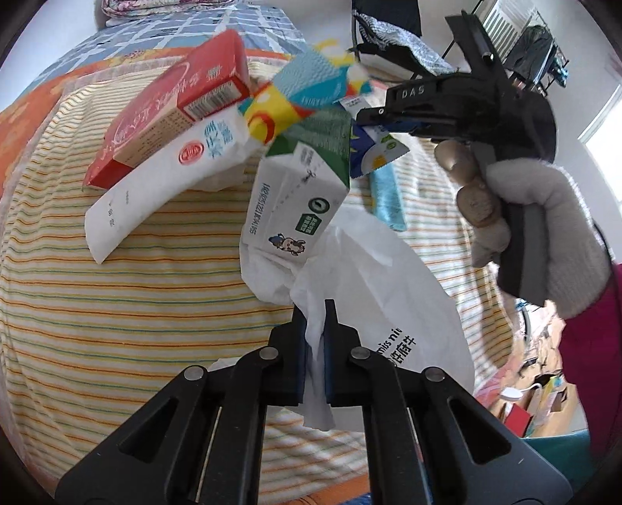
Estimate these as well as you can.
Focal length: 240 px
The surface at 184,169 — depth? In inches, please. 4.0
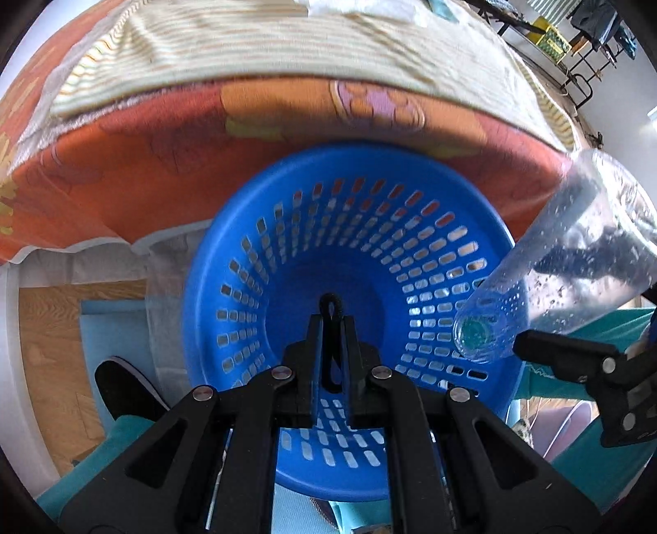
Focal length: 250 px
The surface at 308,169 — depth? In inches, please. 6.1
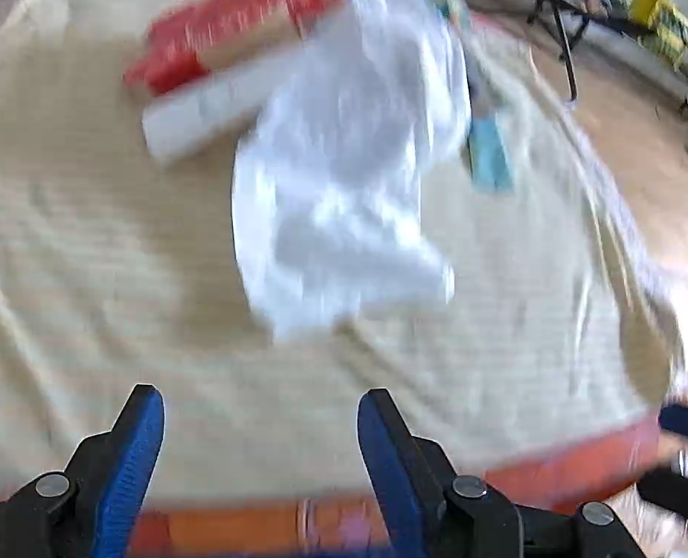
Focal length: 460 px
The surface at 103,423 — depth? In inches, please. 6.4
